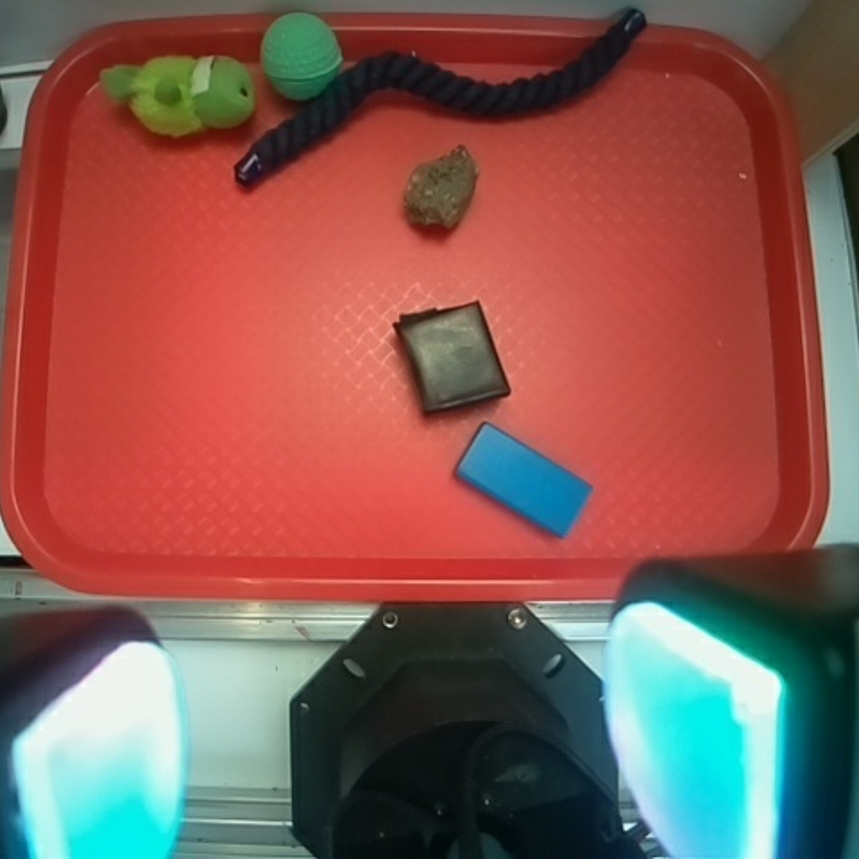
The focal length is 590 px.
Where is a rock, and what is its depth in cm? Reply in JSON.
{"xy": [444, 188], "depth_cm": 28.4}
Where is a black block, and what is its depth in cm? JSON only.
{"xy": [451, 357], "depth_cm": 27.8}
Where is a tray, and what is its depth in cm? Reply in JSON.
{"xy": [161, 410], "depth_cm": 29.0}
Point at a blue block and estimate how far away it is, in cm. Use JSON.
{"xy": [521, 476], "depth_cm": 28.2}
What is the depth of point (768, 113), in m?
0.30
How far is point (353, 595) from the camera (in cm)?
27.1
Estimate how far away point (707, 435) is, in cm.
29.3
